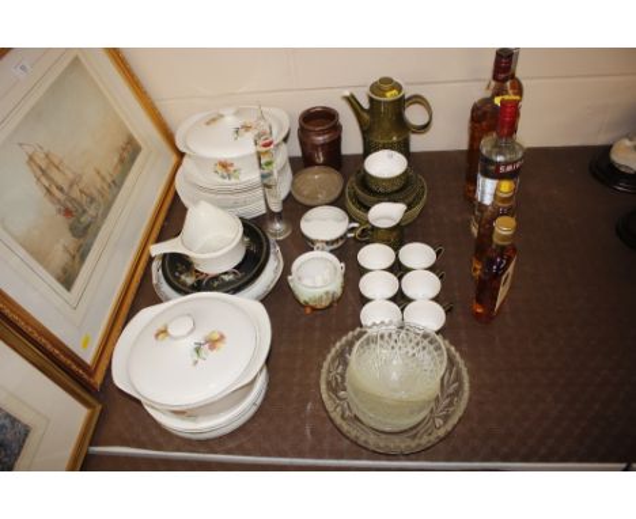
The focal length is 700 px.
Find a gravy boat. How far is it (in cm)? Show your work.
Location: (207, 239)
Edge pixels: (151, 245), (242, 238)
Apparent span = sqrt((242 - 151)^2 + (245 - 238)^2) = 91 px
True span: about 16.4 cm
Distance = focal length * true span / apparent span = 700 * 16.4 / 91 = 126.2 cm
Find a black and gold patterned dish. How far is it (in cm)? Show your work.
Location: (223, 280)
Edge pixels: (167, 283), (268, 252)
Apparent span = sqrt((268 - 167)^2 + (283 - 252)^2) = 106 px
True span: about 19.0 cm
Distance = focal length * true span / apparent span = 700 * 19.0 / 106 = 125.5 cm
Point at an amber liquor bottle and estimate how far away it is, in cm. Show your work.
Location: (487, 114)
Edge pixels: (464, 194), (507, 49)
Apparent span = sqrt((507 - 464)^2 + (194 - 49)^2) = 151 px
True span: about 28.1 cm
Distance = focal length * true span / apparent span = 700 * 28.1 / 151 = 130.3 cm
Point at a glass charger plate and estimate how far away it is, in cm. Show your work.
Location: (396, 439)
Edge pixels: (321, 391), (462, 413)
Apparent span = sqrt((462 - 321)^2 + (413 - 391)^2) = 143 px
True span: about 22.5 cm
Distance = focal length * true span / apparent span = 700 * 22.5 / 143 = 110.1 cm
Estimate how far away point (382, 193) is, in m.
1.32
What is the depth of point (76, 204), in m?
1.23
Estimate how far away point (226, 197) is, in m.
1.39
